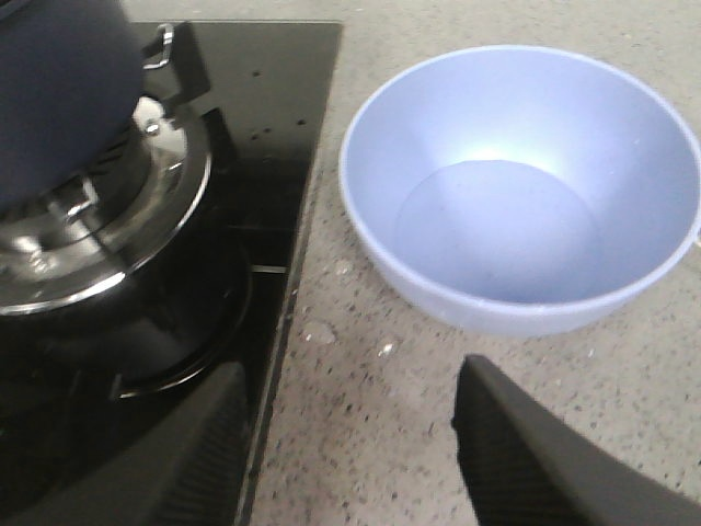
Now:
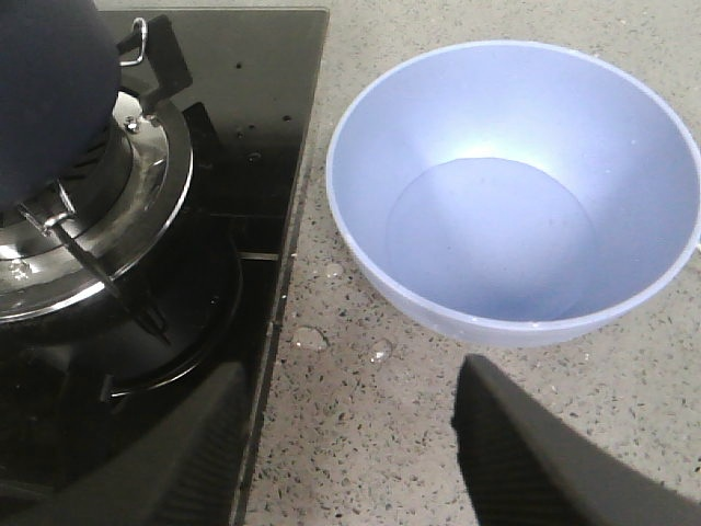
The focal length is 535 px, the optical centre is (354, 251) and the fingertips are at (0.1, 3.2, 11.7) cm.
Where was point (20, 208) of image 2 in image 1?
[44, 199]
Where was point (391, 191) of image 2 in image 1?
[401, 189]
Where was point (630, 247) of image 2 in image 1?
[633, 242]
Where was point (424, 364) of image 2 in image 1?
[431, 358]
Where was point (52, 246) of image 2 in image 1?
[70, 240]
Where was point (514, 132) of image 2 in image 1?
[520, 134]
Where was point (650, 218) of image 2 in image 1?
[652, 214]
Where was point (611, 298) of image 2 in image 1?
[615, 284]
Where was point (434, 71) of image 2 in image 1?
[442, 74]
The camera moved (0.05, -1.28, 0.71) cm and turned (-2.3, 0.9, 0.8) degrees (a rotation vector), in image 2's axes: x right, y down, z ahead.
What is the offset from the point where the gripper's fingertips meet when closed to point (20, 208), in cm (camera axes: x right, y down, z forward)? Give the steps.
In image 1: (44, 199)
Lens distortion: small
Without the rotation = (44, 199) rotated by (2.3, -0.9, -0.8) degrees = (30, 181)
Shift in y = 181 - 208 = -27 px
Pixels from centre = 181 - 251 = -70 px
Depth = (focal length * move down - pixels from centre * move ahead) / shift = (535 * (-1.28) - (-70) * 0.71) / (-27) = (-684.8 - (-49.7)) / (-27) = -635.1 / (-27) = 23.5 cm
Right of the camera ~ -14.5 cm
Down from the camera ~ -1.9 cm
Offset = (right, down, depth) - fingertips = (-14.5, -1.9, 23.5) - (0.1, 3.2, 11.7) = (-14.6, -5.1, 11.8) cm
Between the fingers? no
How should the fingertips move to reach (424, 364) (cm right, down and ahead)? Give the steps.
In image 1: (431, 358)
Lens distortion: small
Without the rotation = (431, 358) rotated by (2.3, -0.9, -0.8) degrees = (423, 335)
Shift in y = 335 - 364 = -29 px
Pixels from centre = 335 - 251 = 84 px
Depth = (focal length * move down - pixels from centre * move ahead) / shift = (535 * (-1.28) - 84 * 0.71) / (-29) = (-684.8 - 59.64) / (-29) = -744.44 / (-29) = 25.7 cm
Right of the camera = (x - centre x) * depth / focal length = (424 - 354) * 25.7 / 535 = 3.4 cm
Down from the camera = (y - centre y) * depth / focal length = (364 - 251) * 25.7 / 535 = 5.4 cm
Offset = (right, down, depth) - fingertips = (3.4, 5.4, 25.7) - (0.1, 3.2, 11.7) = (3.3, 2.2, 14.0) cm
Between the fingers? no
